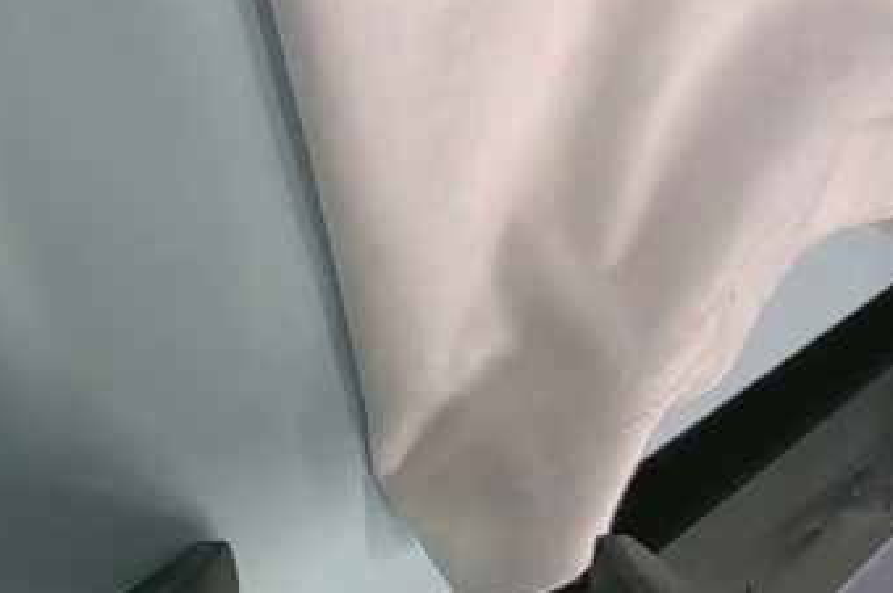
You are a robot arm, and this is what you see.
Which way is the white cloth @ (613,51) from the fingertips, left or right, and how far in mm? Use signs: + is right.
31
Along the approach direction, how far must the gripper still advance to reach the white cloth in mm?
56
